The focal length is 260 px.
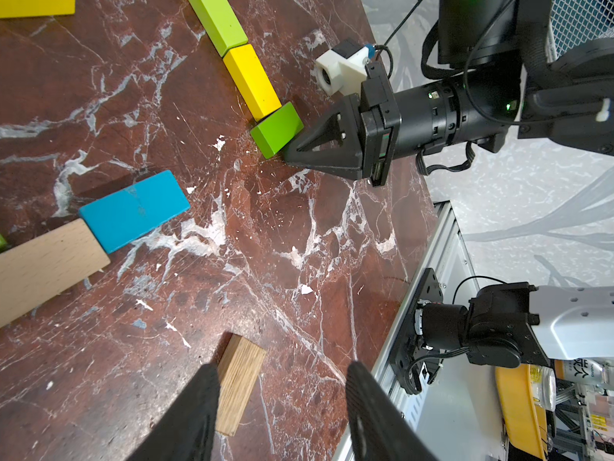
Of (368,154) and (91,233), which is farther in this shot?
(368,154)

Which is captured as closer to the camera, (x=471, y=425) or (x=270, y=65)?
(x=270, y=65)

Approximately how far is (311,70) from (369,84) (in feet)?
0.475

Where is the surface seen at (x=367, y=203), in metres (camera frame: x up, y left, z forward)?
(0.036, -0.085, 0.386)

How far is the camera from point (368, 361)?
1.114 feet

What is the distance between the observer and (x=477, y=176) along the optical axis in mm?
589

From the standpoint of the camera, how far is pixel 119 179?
16.4 cm

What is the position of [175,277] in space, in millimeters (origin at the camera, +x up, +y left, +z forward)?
(-32, 98, 183)

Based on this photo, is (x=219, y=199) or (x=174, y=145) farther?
(x=219, y=199)

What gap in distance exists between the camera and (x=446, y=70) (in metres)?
0.240

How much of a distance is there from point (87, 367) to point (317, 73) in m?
0.335

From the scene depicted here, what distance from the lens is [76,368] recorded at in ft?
0.450

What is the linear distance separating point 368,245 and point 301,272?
138mm

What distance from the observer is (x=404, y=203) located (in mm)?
477

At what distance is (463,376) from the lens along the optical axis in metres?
0.561

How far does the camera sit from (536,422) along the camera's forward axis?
640mm

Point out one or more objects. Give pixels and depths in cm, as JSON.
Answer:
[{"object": "long yellow wooden block", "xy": [253, 82], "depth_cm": 24.1}, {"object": "pale plain wooden brick", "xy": [22, 276], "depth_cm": 11.6}, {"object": "short green wooden block", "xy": [277, 129], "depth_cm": 25.7}]

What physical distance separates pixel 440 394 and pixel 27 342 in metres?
0.555
